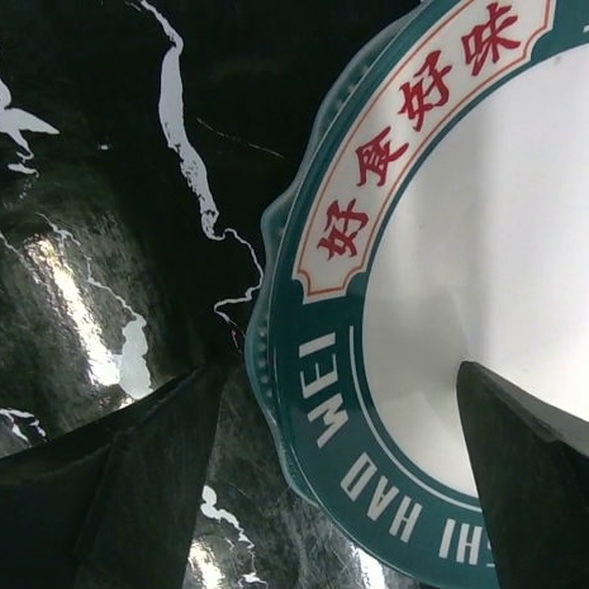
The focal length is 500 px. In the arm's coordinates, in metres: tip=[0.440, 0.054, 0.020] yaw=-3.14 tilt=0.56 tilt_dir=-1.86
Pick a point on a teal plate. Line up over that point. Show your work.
Teal plate: at (359, 322)
Going straight down, the gripper lands at: (337, 374)
Error right in the image ≈ 0.004 m
Error up in the image ≈ 0.021 m
Image right, in the arm's axes = (cos(yaw), sin(yaw)) = (cos(-3.14), sin(-3.14)) = (-1.000, -0.002)
Image up, in the arm's axes = (-sin(yaw), cos(yaw)) = (0.002, -1.000)
Move = error right * image right + error up * image up = 0.004 * (-1.000, -0.002) + 0.021 * (0.002, -1.000) = (-0.004, -0.021) m
Goal = tip + move = (0.440, 0.054) + (-0.004, -0.021) = (0.436, 0.033) m
Length of the move = sqrt((-0.004)^2 + (-0.021)^2) = 0.021 m
Lined up already (within 0.02 m)? 0.021 >= 0.02, so no
